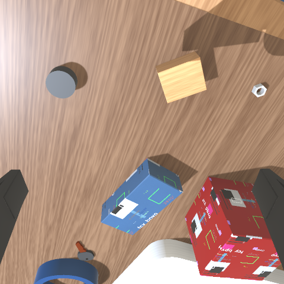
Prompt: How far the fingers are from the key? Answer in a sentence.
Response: The gap is 284 mm.

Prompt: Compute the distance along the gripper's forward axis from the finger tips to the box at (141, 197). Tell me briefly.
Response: Around 90 mm forward.

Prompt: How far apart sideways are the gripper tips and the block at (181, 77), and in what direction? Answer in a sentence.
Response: I'd say 33 mm right.

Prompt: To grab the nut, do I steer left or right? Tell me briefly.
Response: Right, as far as I can tell.

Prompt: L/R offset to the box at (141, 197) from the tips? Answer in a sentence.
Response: That's 4 mm right.

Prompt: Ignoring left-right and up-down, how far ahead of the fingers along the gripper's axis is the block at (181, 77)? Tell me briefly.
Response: Still 105 mm.

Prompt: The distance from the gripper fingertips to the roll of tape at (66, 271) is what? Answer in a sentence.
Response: I'd put it at 302 mm.

